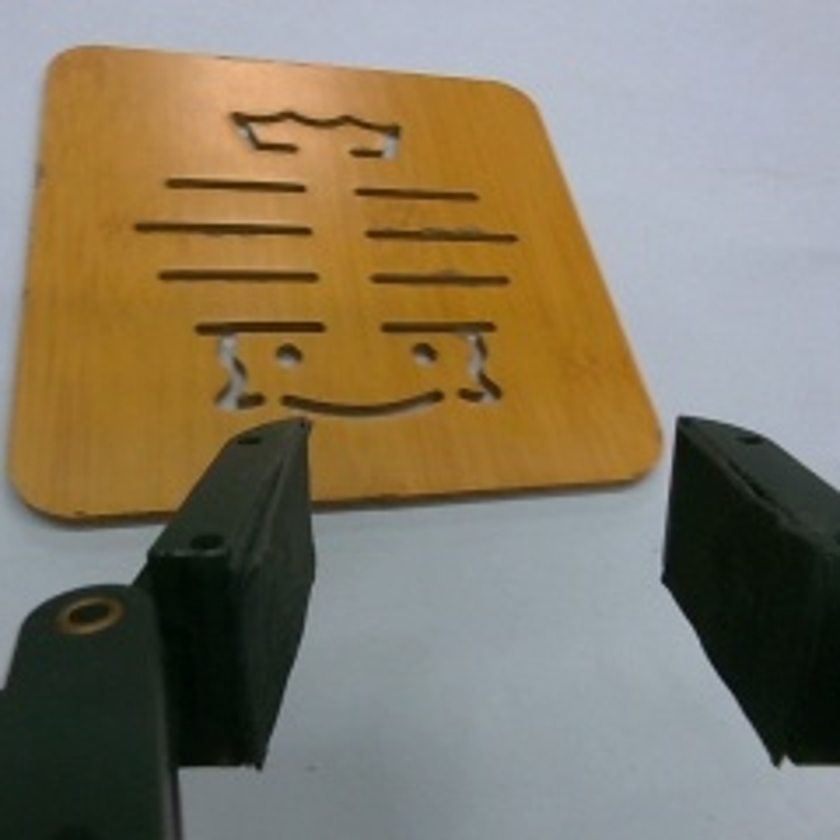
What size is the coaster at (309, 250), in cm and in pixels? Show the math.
Actual span ≈ 13.8 cm
Edges: (29, 283), (600, 283)
Span in the image = 600 − 29 = 571 px
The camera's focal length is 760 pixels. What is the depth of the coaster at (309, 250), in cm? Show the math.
Distance from the camera = focal length × actual span / span in the image = 760 × 13.8 / 571 = 18.4 cm
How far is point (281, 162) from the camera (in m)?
0.200
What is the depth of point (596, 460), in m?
0.173
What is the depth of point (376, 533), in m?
0.154
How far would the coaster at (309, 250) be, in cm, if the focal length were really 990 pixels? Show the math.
Distance from the camera = focal length × actual span / span in the image = 990 × 13.8 / 571 = 23.9 cm
